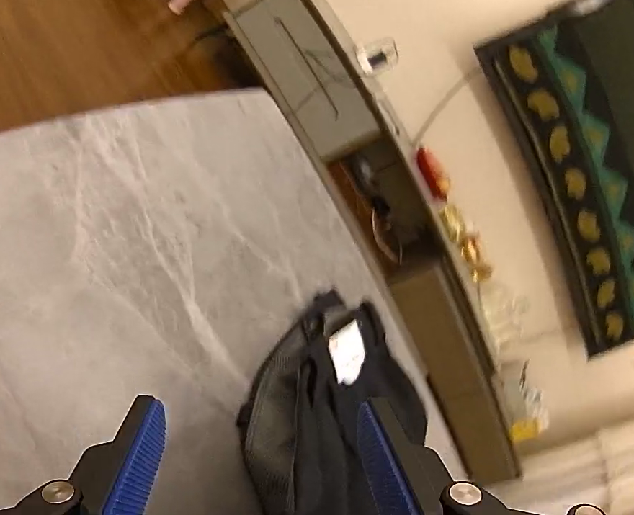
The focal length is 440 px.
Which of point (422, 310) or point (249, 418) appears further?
point (422, 310)

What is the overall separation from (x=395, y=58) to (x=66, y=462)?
6.037ft

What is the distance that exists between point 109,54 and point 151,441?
1326mm

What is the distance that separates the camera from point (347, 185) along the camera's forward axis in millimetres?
1669

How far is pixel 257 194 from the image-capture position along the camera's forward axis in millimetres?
438

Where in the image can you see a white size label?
(346, 351)

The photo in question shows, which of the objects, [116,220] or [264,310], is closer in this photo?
[116,220]

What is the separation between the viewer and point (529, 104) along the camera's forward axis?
1.54m

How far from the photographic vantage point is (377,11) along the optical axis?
5.387ft

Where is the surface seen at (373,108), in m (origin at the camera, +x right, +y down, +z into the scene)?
(0.203, -0.512, 1.479)

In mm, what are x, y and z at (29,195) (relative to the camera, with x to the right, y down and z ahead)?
(-160, -38, 214)

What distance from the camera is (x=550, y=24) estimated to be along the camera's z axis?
1.39 metres

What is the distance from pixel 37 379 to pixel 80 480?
0.14 m

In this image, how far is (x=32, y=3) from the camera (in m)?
0.90

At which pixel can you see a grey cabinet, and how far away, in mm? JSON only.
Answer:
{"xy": [321, 81], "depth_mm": 1483}

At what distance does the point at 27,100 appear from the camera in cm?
81.5

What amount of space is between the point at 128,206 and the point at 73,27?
1.12 m

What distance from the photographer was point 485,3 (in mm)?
1506

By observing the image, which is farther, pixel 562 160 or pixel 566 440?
pixel 566 440
